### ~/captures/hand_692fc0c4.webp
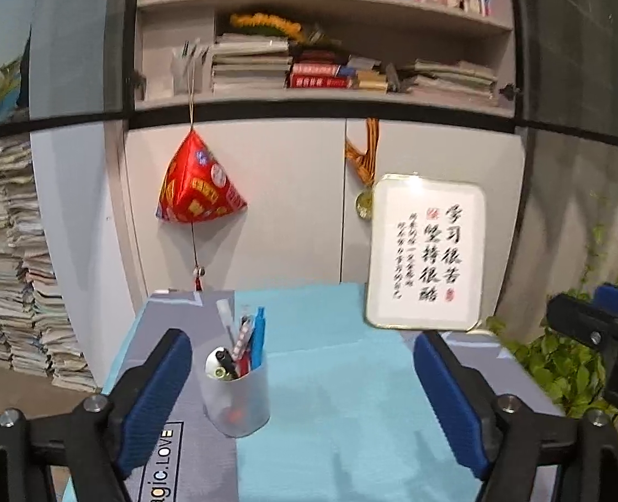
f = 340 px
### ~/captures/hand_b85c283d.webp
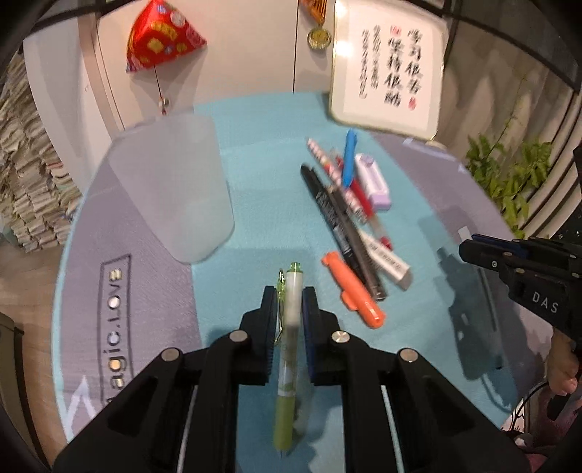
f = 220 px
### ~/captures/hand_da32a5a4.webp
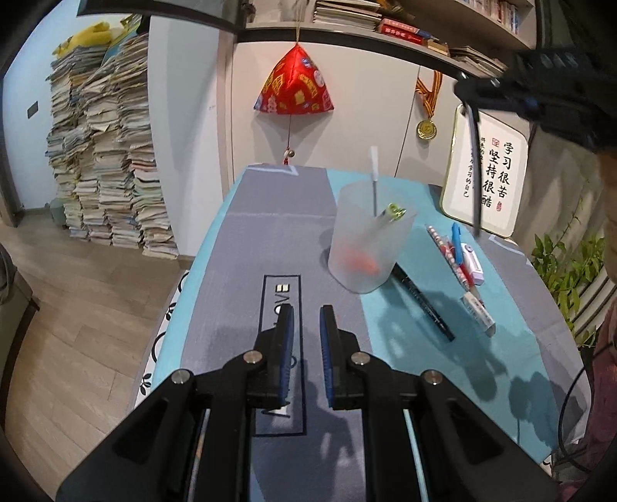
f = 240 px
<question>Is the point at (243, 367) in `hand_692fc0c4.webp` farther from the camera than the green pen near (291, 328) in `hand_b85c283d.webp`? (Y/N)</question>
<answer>Y.</answer>
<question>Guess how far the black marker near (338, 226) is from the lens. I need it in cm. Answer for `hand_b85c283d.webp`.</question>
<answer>18.4cm.</answer>
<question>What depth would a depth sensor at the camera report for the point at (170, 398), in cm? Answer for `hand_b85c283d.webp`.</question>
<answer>4.4cm.</answer>
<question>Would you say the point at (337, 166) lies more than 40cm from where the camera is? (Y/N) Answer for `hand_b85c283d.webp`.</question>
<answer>N.</answer>
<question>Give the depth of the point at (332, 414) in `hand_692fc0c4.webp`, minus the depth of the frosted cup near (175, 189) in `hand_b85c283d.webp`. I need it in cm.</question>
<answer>25.2cm.</answer>
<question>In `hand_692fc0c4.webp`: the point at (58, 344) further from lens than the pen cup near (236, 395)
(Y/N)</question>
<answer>Y.</answer>
